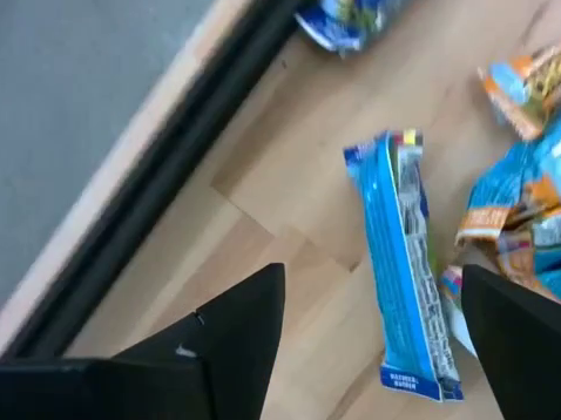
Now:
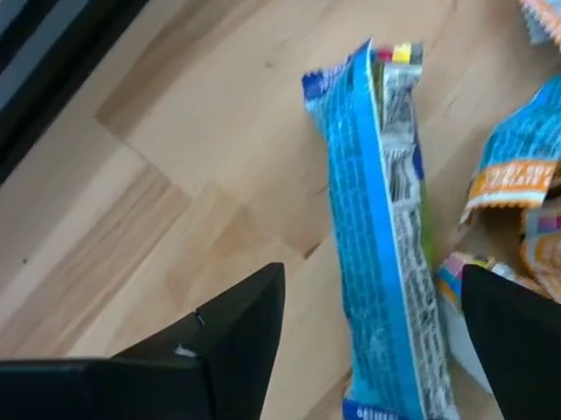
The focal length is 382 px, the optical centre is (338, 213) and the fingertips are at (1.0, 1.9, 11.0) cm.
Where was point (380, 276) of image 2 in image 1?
[401, 283]
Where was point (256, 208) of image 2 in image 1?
[316, 240]
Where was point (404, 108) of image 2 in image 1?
[411, 176]
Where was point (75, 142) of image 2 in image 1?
[197, 202]
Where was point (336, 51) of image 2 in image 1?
[366, 131]
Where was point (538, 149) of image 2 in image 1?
[500, 198]
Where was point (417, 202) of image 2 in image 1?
[423, 234]
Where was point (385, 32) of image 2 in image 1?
[399, 117]
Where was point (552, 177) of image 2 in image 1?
[506, 218]
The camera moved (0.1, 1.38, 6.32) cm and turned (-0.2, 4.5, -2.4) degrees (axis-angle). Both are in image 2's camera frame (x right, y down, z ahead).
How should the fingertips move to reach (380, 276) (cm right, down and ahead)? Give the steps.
Match in image 1: (401, 283)
Lens distortion: small, but the parallax is too slight for a reliable depth
Depth ≈ 11.0 cm
Right of the camera = (x - centre x) × depth / focal length = (380 - 338) × 11.0 / 382 = 1.2 cm
Down from the camera = (y - centre y) × depth / focal length = (276 - 213) × 11.0 / 382 = 1.8 cm
Offset = (right, down, depth) - fingertips = (1.2, 1.8, 11.0) - (1.0, 1.9, 11.0) = (0.2, -0.1, 0.0) cm
Between the fingers? yes
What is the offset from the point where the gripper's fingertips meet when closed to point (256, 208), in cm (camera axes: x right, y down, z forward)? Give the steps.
Match in image 1: (316, 240)
Lens distortion: small
With the camera's turn undone = (316, 240) rotated by (0.2, -4.5, 2.4) degrees = (285, 237)
Disparity in x = 285 - 256 = 29 px
Pixels from centre = 285 - 338 = -53 px
Depth = (focal length × move right - pixels from centre × move ahead) / disparity = (382 × 0.1 - (-53) × 6.32) / 29 = (38.2 - (-334.96)) / 29 = 373.16 / 29 = 12.9 cm
Right of the camera = (x - centre x) × depth / focal length = (256 - 338) × 12.9 / 382 = -2.8 cm
Down from the camera = (y - centre y) × depth / focal length = (208 - 213) × 12.9 / 382 = -0.2 cm
Offset = (right, down, depth) - fingertips = (-2.8, -0.2, 12.9) - (1.0, 1.9, 11.0) = (-3.8, -2.1, 1.9) cm
Between the fingers? no
